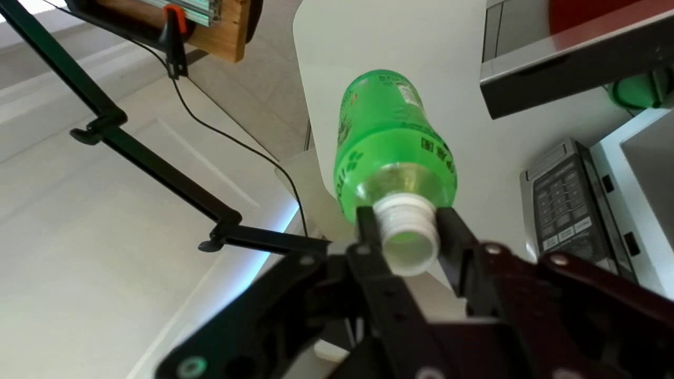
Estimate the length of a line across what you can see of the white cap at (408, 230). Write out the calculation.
Real size ≈ 3.7 cm
Edge pixels: (401, 193), (418, 274)
Apparent size = √((418 − 401)² + (274 − 193)²) = 83 px
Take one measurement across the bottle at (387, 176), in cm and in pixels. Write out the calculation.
Real size ≈ 6.4 cm
Edge pixels: (339, 203), (445, 144)
Apparent size = √((445 − 339)² + (203 − 144)²) = 121 px
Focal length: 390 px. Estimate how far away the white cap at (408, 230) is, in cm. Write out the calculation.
Depth = focal length × real size ÷ apparent size = 390 × 3.7 ÷ 83 = 17.4 cm
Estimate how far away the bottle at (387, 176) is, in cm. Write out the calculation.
Depth = focal length × real size ÷ apparent size = 390 × 6.4 ÷ 121 = 20.6 cm
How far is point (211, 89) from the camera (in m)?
1.676
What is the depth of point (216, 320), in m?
0.094
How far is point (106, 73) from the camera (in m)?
1.317
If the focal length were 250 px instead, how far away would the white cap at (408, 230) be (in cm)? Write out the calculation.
Depth = focal length × real size ÷ apparent size = 250 × 3.7 ÷ 83 = 11.1 cm
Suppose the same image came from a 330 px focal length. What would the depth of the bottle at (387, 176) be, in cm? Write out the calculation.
Depth = focal length × real size ÷ apparent size = 330 × 6.4 ÷ 121 = 17.5 cm
